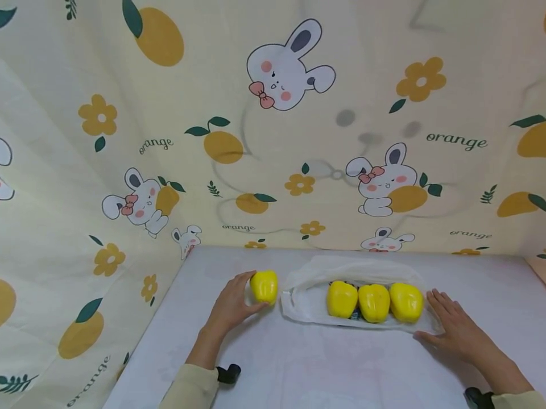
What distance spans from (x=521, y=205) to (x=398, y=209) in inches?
10.44

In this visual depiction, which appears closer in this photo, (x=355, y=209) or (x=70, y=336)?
(x=70, y=336)

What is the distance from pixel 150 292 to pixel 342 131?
613 mm

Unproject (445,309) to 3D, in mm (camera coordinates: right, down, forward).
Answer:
(374, 253, 584)

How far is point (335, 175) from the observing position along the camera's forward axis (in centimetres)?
60.4

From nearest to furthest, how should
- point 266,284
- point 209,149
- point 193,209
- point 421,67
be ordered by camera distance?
point 421,67, point 209,149, point 266,284, point 193,209

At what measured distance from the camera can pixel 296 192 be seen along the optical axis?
65.1 cm

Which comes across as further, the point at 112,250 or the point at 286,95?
the point at 112,250

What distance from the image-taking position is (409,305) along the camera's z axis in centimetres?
60.5

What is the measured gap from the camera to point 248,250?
0.901 meters

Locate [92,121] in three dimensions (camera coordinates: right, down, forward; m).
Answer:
(-0.309, -0.158, 0.470)

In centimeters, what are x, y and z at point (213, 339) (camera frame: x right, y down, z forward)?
(-12.0, 30.4, 55.3)

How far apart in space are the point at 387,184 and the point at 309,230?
265 mm

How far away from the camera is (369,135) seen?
0.528 metres

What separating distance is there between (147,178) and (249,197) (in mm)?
241

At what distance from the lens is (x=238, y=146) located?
57.0 centimetres

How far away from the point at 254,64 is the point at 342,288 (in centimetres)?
55.5

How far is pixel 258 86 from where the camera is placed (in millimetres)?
459

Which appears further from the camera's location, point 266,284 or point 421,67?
point 266,284

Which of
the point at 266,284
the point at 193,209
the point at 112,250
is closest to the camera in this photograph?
the point at 112,250

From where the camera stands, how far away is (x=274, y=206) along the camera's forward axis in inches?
27.81

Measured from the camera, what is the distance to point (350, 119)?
507mm

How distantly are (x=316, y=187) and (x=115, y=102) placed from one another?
0.440 m
